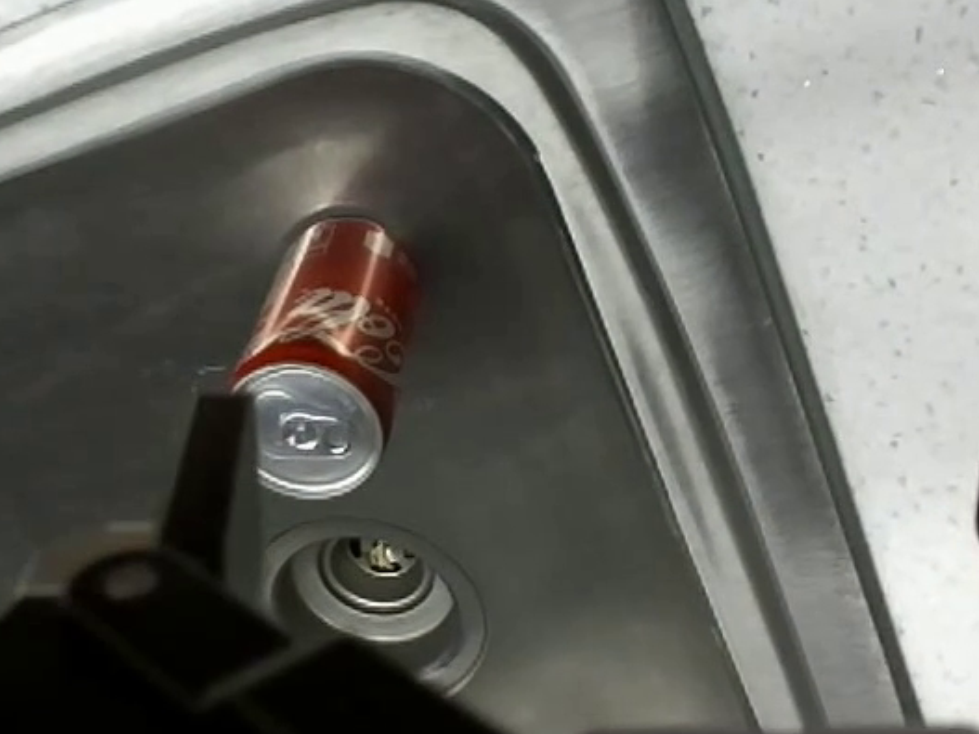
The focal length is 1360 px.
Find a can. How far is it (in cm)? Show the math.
Location: (318, 368)
Edge pixels: (252, 342), (400, 371)
Size in the image = √((400 − 252)² + (371 − 342)²) = 151 px
Real size ≈ 5.0 cm
Distance = focal length × real size / size in the image = 1360 × 5.0 / 151 = 45.0 cm
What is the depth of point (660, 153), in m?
0.352
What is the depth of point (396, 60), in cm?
36.0
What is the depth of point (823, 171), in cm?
35.1
